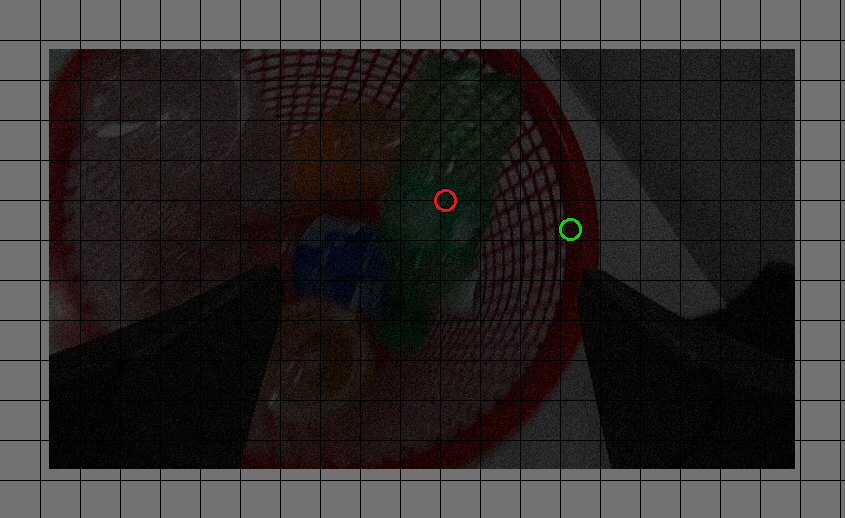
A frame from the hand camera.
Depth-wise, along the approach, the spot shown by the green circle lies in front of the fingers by 10.6 centimetres.
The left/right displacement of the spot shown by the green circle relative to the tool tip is 7.4 centimetres to the right.
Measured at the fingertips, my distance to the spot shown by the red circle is 12.7 centimetres.
